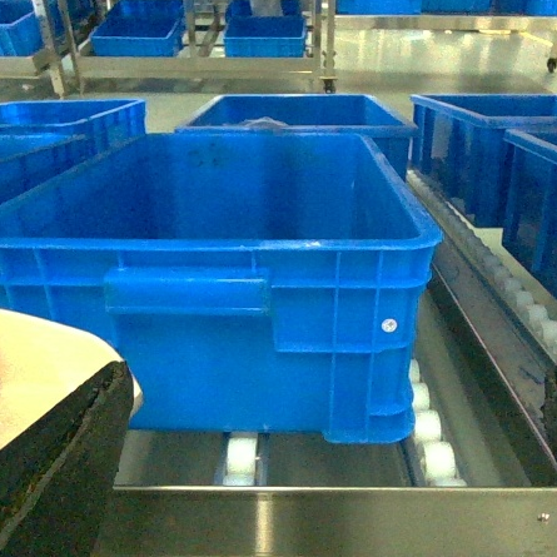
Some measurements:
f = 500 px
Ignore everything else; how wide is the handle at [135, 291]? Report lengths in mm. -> I'd estimate 29 mm.
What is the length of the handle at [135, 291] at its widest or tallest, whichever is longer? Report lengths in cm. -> 10.1 cm or so.
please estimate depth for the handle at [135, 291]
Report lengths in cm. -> Close to 31.0 cm.
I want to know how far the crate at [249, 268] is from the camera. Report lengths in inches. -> Roughly 12.4 in from the viewpoint.
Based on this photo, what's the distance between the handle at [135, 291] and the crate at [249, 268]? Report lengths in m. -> approx 0.071 m
